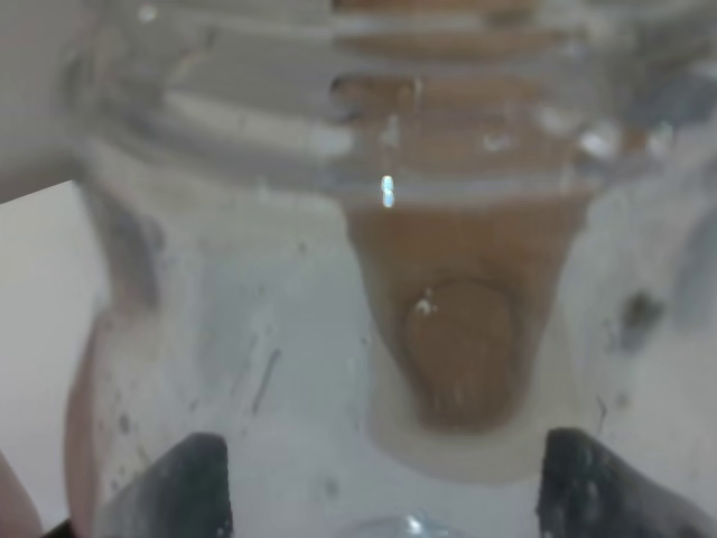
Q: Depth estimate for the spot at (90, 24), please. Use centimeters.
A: Estimated at 28 cm.
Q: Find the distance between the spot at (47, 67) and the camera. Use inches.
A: It's roughly 11 in from the lens.
